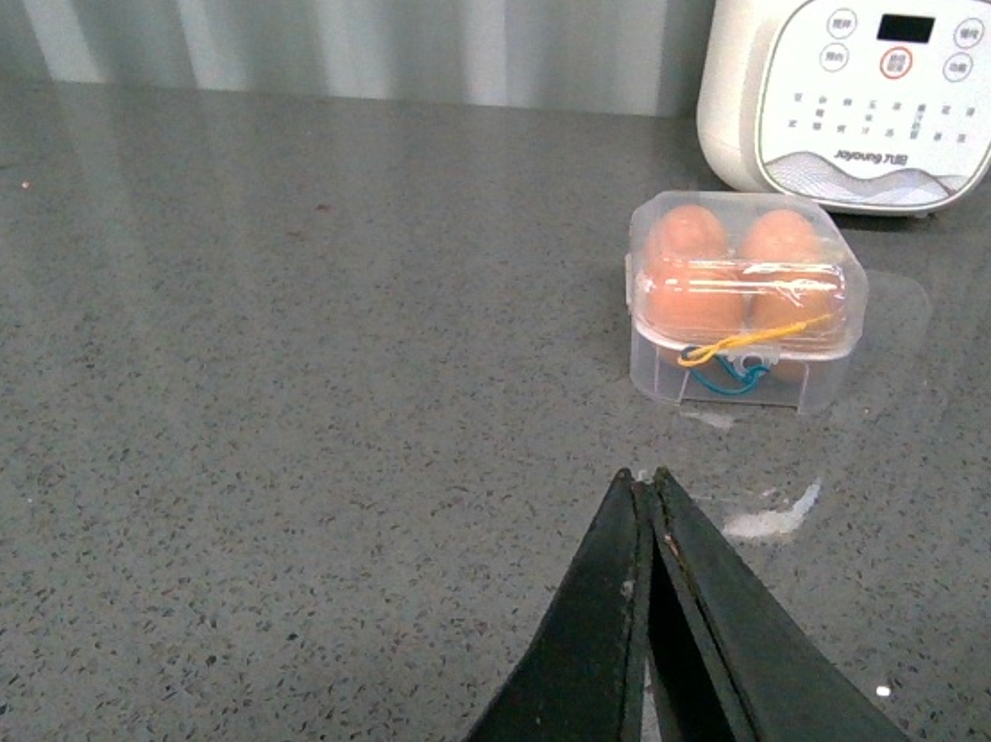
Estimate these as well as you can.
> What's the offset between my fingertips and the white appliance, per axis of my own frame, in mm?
right: 171 millimetres, up: 24 millimetres, forward: 376 millimetres
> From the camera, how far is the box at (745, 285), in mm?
296 millimetres
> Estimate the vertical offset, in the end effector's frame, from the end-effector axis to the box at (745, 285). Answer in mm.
down: 57 millimetres
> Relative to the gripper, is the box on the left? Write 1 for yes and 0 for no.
0
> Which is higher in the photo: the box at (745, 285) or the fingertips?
the box at (745, 285)
